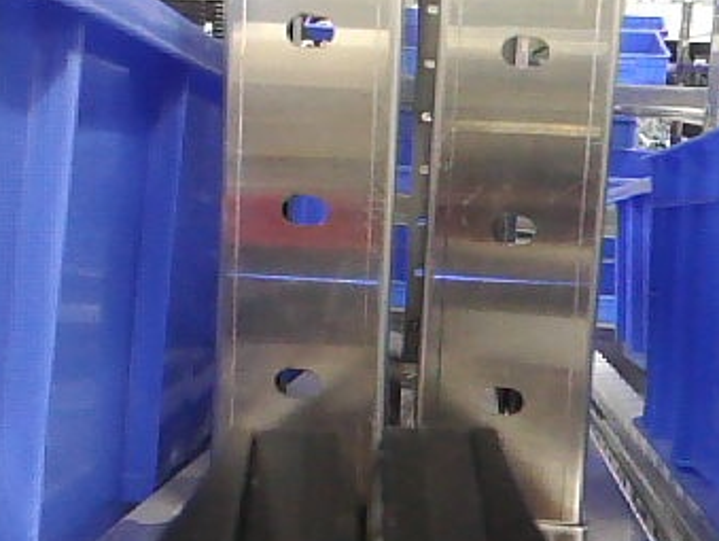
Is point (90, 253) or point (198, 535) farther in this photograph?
point (90, 253)

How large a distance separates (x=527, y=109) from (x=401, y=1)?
44 mm

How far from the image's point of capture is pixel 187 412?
40.0cm

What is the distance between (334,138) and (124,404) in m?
0.13

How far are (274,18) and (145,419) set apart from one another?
0.16 metres

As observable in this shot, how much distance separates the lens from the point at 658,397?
1.908 ft

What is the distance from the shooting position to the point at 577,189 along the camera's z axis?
28.2 cm

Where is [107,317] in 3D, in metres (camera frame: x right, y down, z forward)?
(-0.078, 0.014, 0.324)

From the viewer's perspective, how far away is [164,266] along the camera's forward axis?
1.173ft

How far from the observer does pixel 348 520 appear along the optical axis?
0.10 metres

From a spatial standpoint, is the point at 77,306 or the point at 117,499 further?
the point at 117,499

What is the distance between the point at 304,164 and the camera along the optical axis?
0.917 feet

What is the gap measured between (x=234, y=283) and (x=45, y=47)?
86 mm

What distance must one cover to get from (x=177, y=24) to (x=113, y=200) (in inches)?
2.46

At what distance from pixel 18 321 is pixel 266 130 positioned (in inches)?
3.15

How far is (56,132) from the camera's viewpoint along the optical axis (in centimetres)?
25.8

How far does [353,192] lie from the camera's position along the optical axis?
28.1cm

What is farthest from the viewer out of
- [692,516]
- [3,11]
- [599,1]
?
[692,516]

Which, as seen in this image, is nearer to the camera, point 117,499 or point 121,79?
point 121,79

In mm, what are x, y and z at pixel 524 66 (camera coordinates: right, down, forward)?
(44, -54, 274)

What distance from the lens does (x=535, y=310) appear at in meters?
0.29

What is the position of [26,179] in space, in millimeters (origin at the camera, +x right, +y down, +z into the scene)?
(-82, -23, 258)

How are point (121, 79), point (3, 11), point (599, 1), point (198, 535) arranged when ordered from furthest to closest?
point (121, 79), point (599, 1), point (3, 11), point (198, 535)
